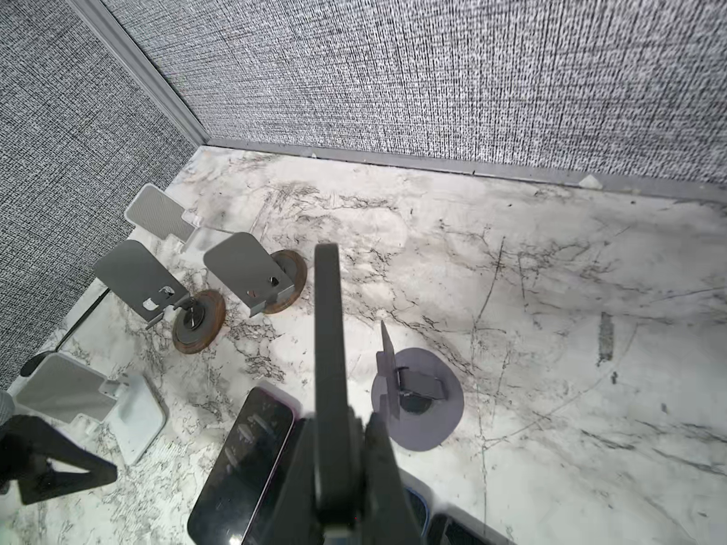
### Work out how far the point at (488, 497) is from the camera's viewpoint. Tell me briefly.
The camera is 257 mm from the point at (488, 497).

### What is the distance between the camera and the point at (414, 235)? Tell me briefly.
It's roughly 391 mm from the lens.

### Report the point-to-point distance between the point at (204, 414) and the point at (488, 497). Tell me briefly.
317 mm or so.

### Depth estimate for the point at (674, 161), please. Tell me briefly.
Approximately 332 mm.

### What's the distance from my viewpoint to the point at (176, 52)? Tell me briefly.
About 556 mm from the camera.

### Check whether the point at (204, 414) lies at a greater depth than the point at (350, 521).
yes

